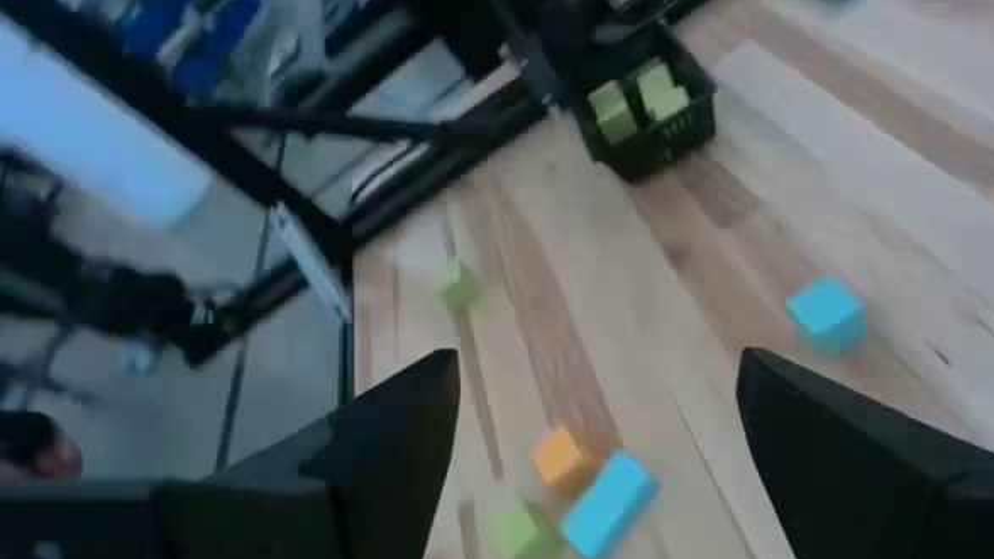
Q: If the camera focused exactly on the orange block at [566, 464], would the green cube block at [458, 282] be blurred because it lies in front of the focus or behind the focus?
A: Behind the focus
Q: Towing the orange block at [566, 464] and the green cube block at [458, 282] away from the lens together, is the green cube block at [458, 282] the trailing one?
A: No
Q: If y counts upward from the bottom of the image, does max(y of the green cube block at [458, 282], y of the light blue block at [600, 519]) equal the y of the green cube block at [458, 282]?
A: Yes
